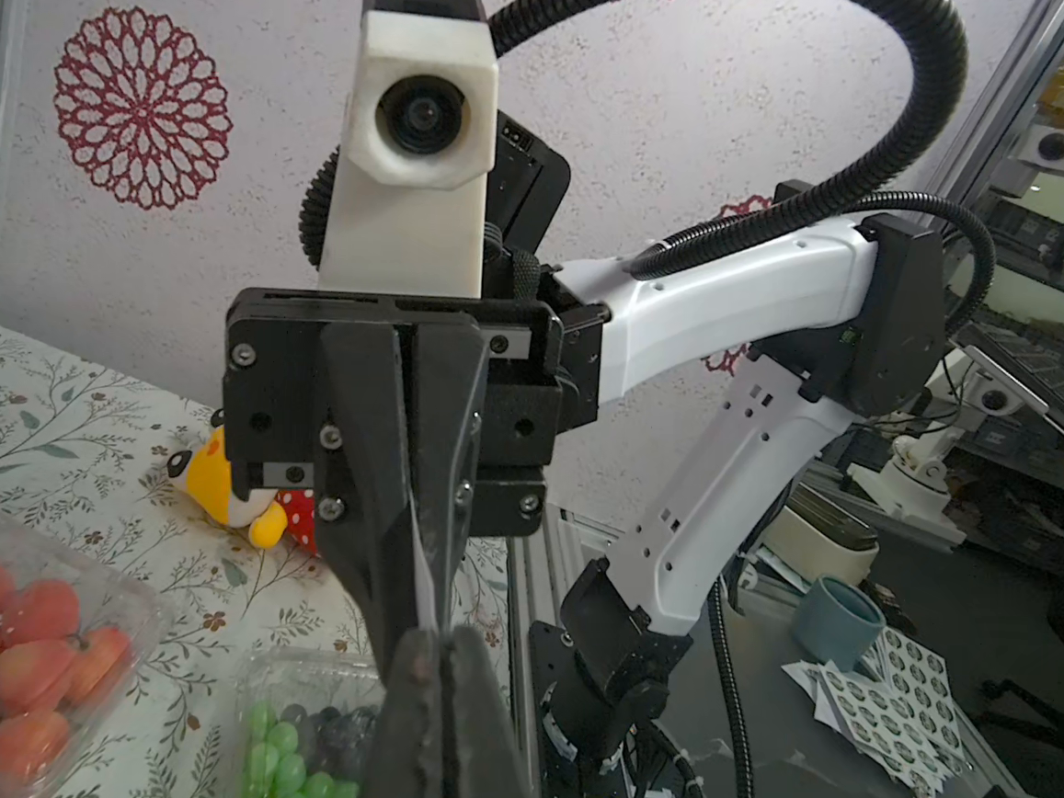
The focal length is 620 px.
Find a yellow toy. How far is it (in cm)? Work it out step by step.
Pixel: (195, 469)
Edges: (193, 450), (276, 543)
Span in the image = sqrt((276 - 193)^2 + (543 - 450)^2) = 125 px
Actual span ≈ 11.1 cm
Distance = focal length * actual span / span in the image = 620 * 11.1 / 125 = 55.1 cm
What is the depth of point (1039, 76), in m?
0.594
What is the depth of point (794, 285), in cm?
33.1
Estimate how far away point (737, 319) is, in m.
0.321
